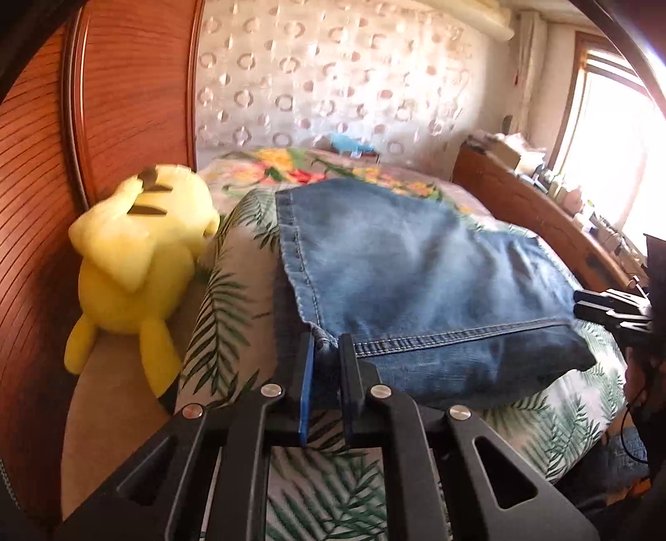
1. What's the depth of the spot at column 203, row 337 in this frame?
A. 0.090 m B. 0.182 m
B.
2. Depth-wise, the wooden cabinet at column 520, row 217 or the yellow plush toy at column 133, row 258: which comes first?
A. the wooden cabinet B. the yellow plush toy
B.
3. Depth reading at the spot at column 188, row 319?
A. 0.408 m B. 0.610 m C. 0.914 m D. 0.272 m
A.
